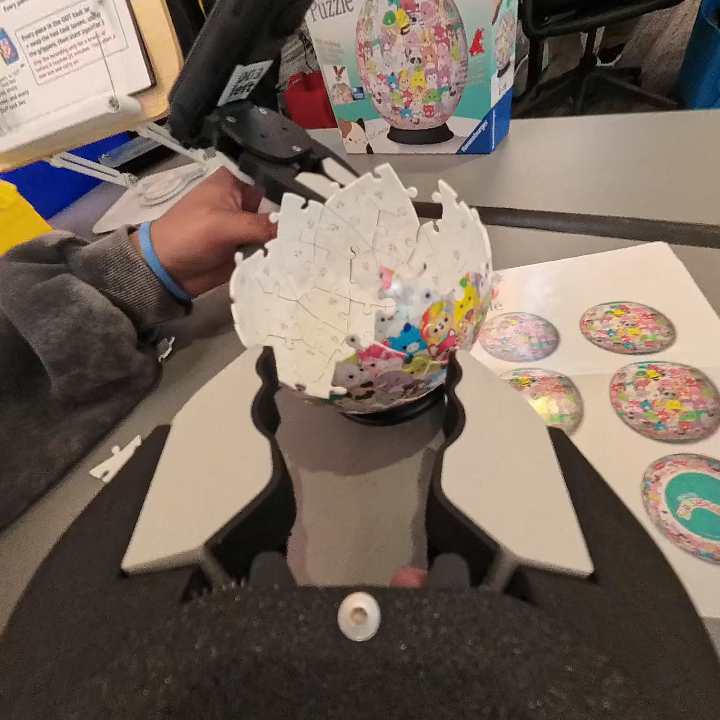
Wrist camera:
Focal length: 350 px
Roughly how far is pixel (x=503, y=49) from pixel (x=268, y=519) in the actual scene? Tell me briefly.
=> The actual distance between pixel (x=503, y=49) and pixel (x=268, y=519) is close to 16.2 inches.
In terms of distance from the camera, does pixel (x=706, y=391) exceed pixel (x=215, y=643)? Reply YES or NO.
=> YES
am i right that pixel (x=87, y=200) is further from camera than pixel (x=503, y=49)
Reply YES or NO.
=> YES
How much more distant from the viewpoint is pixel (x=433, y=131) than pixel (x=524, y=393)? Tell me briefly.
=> Behind pixel (x=524, y=393), at a greater camera distance, sits pixel (x=433, y=131), by 7.3 inches.
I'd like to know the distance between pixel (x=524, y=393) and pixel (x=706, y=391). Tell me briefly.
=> Straight-line distance, pixel (x=524, y=393) to pixel (x=706, y=391): 3.2 inches.
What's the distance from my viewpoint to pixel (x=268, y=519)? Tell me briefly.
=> Pixel (x=268, y=519) appears at a camera distance of 2.7 inches.
